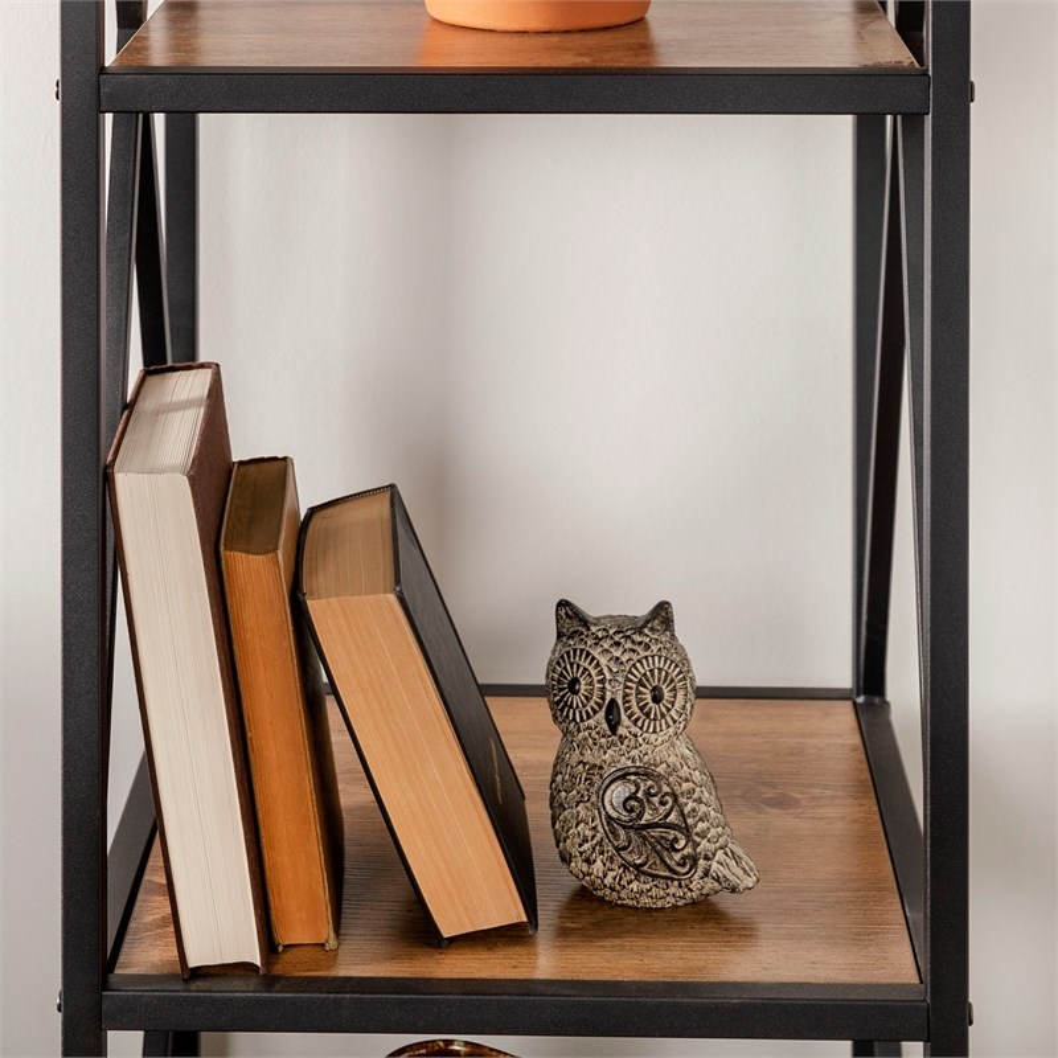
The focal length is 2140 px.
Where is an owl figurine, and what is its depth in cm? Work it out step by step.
Pixel: (635, 766)
Opposite edges: (569, 602), (669, 906)
Size in pixels = √((669 − 569)² + (906 − 602)²) = 320 px
Physical size ≈ 12.8 cm
Depth = focal length × physical size / size in pixels = 2140 × 12.8 / 320 = 85.6 cm
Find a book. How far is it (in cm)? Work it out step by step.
Pixel: (187, 660)
Opposite edges: (160, 369), (218, 962)
Size in pixels = √((218 − 160)² + (962 − 369)²) = 596 px
Physical size ≈ 22.4 cm
Depth = focal length × physical size / size in pixels = 2140 × 22.4 / 596 = 80.4 cm
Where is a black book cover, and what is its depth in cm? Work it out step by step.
Pixel: (452, 700)
Opposite edges: (357, 493), (536, 926)
Size in pixels = √((536 − 357)² + (926 − 493)²) = 469 px
Physical size ≈ 19.0 cm
Depth = focal length × physical size / size in pixels = 2140 × 19.0 / 469 = 86.7 cm
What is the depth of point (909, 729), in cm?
114.0
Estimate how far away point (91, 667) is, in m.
0.798
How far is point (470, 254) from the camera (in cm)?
107.1
